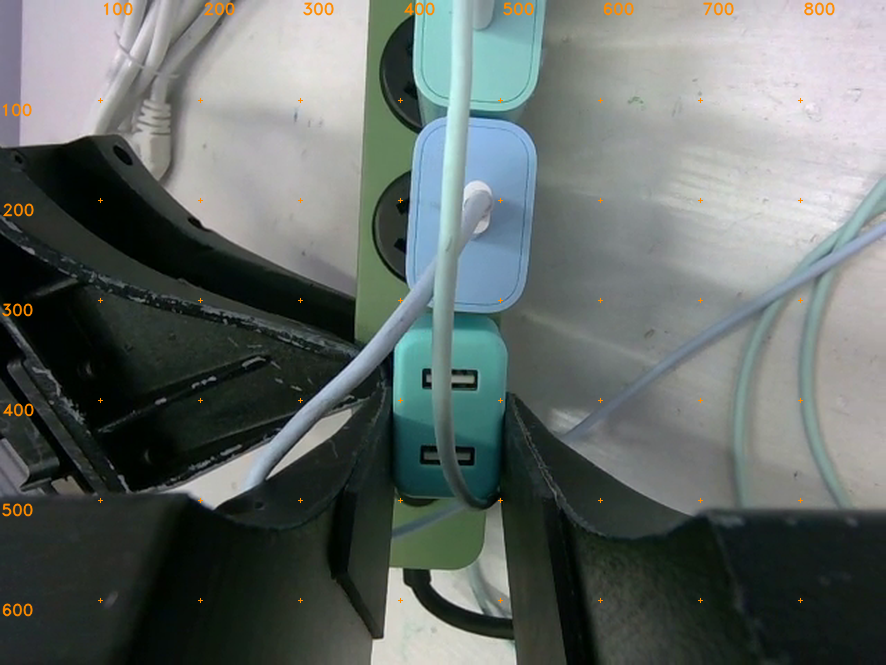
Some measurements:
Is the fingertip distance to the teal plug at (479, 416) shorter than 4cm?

Yes

